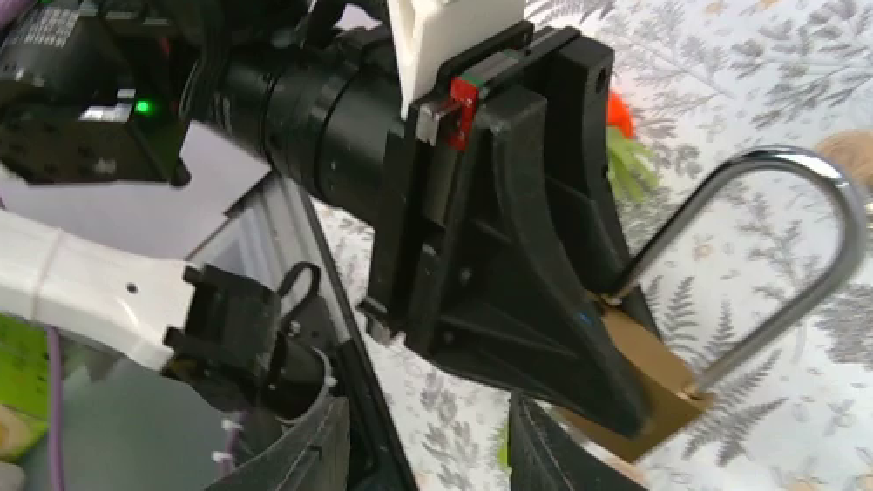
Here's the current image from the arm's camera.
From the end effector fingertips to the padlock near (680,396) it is 11cm.
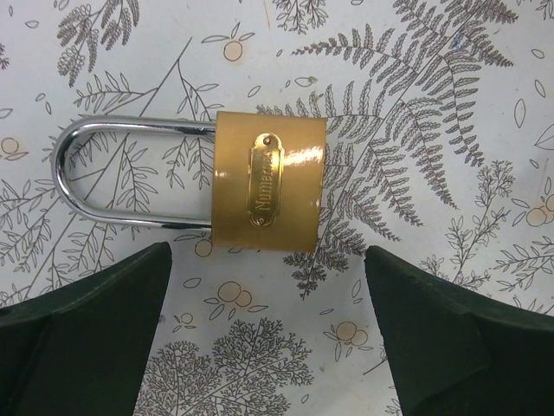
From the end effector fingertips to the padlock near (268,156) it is 4cm.
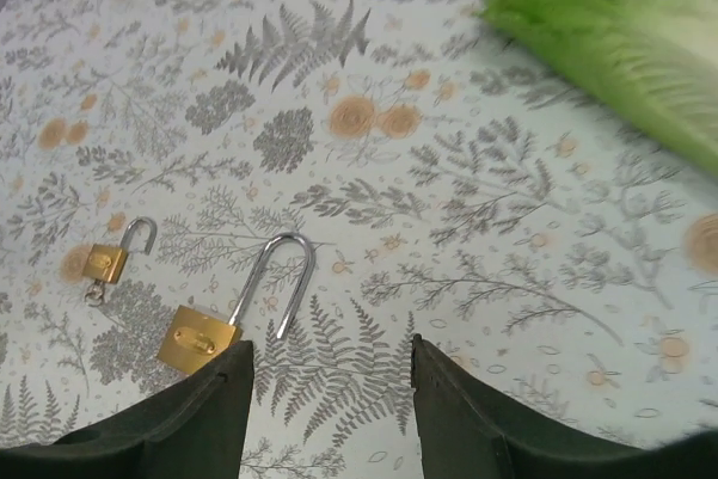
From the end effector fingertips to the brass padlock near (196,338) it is 22cm.
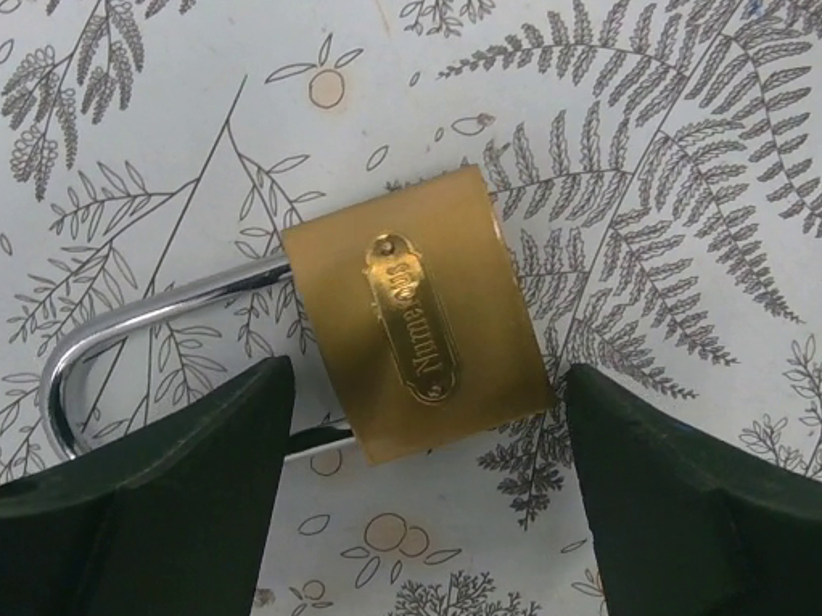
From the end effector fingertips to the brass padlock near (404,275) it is 3cm.
